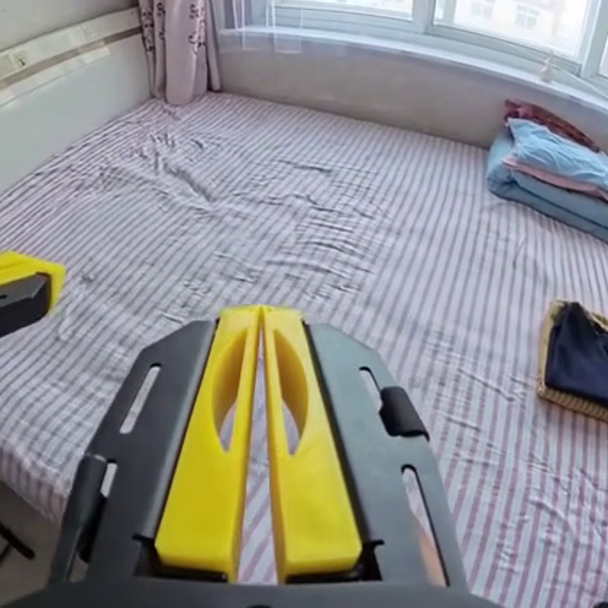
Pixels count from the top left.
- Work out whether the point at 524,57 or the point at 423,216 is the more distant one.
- The point at 524,57
